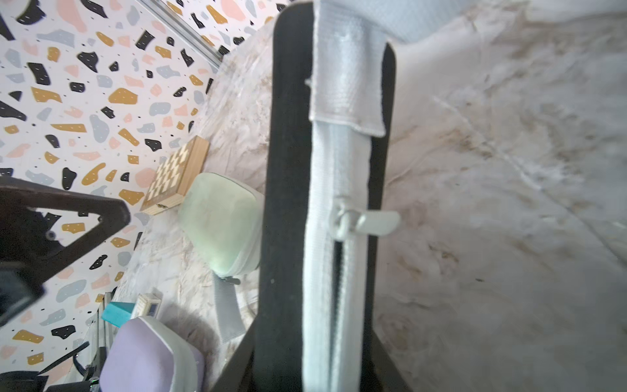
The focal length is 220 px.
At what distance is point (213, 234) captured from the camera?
0.218m

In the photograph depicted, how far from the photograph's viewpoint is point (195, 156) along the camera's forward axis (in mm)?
438

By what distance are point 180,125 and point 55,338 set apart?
0.607 metres

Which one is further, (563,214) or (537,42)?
(537,42)

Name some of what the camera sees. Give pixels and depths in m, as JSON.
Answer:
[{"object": "grey strap", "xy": [346, 85], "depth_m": 0.056}]

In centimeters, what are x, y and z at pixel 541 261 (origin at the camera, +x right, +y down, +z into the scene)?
(10.4, 2.8, 9.7)

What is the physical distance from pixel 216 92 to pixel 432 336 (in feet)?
2.126

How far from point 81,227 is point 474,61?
82.7 centimetres

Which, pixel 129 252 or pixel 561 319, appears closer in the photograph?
pixel 561 319

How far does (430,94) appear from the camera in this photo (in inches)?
6.43

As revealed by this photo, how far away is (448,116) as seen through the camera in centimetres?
14.8

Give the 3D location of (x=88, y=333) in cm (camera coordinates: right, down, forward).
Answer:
(-56.2, 33.1, 56.0)

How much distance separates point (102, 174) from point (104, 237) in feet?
1.994

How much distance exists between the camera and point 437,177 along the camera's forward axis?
13.9 centimetres

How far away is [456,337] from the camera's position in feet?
0.350

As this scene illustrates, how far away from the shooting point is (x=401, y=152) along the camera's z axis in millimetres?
162

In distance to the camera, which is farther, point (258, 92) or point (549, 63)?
point (258, 92)

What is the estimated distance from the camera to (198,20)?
619 mm
